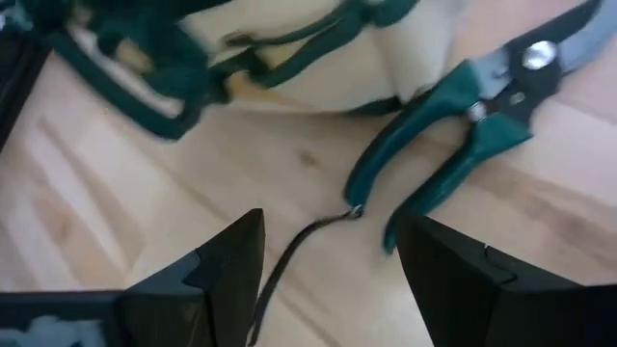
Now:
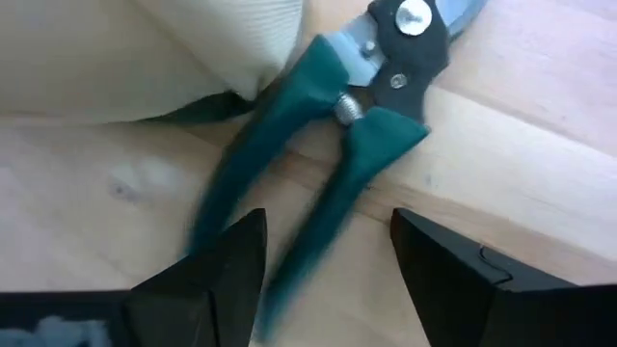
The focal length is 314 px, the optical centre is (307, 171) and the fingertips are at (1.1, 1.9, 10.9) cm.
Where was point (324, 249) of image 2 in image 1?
[438, 204]
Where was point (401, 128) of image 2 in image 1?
[512, 129]
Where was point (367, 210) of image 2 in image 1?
[481, 183]
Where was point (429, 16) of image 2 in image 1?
[550, 57]
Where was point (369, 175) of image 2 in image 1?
[483, 157]
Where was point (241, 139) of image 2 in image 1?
[390, 127]
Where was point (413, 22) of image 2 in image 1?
[535, 60]
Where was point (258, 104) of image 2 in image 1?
[408, 106]
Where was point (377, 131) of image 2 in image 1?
[494, 129]
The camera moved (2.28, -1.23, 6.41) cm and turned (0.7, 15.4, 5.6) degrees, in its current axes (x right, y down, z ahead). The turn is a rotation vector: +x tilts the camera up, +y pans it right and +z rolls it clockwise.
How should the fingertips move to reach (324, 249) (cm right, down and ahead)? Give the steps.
Match in image 1: (438, 204)
Lens distortion: small
Corrected for the turn = (438, 204) rotated by (-0.7, -15.4, -5.6) degrees = (350, 197)
Parallax in y = 197 - 249 = -52 px
Pixels from centre = 197 - 171 = 26 px
Depth = (focal length * move down - pixels from centre * move ahead) / parallax = (314 * (-1.23) - 26 * 6.41) / (-52) = (-386.22 - 166.66) / (-52) = -552.88 / (-52) = 10.6 cm
Right of the camera = (x - centre x) * depth / focal length = (324 - 307) * 10.6 / 314 = 0.6 cm
Down from the camera = (y - centre y) * depth / focal length = (249 - 171) * 10.6 / 314 = 2.6 cm
From the fingertips = (right, down, depth) - fingertips = (0.6, 2.6, 10.6) - (1.1, 1.9, 10.9) = (-0.5, 0.7, -0.3) cm
Would the fingertips close on that exact spot? yes
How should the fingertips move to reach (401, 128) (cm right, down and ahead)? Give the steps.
Match in image 1: (512, 129)
Lens distortion: small
Corrected for the turn = (512, 129) rotated by (-0.7, -15.4, -5.6) degrees = (403, 124)
Parallax in y = 124 - 128 = -4 px, too small to triangulate
Depth by eye ~ 10.4 cm
Right of the camera = (x - centre x) * depth / focal length = (401 - 307) * 10.4 / 314 = 3.1 cm
Down from the camera = (y - centre y) * depth / focal length = (128 - 171) * 10.4 / 314 = -1.4 cm
From the fingertips = (right, down, depth) - fingertips = (3.1, -1.4, 10.4) - (1.1, 1.9, 10.9) = (2.0, -3.3, -0.5) cm
Would the fingertips close on that exact spot? no
